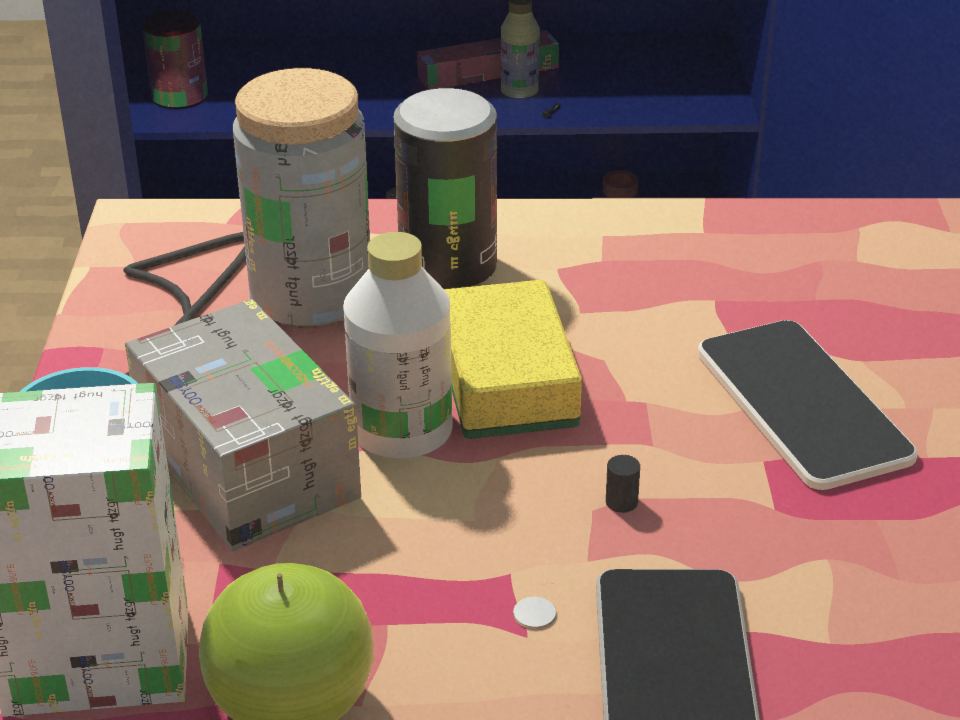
### the depth at the box @ 88,553, in centimetres?
about 80.9 cm

### How much more remote from the camera is the spot at 374,218 than the spot at 706,487, in centimetres?
about 23.9 cm

### Now find how far the coin @ 534,612 is from the cap @ 622,483. [centimetres]
about 9.8 cm

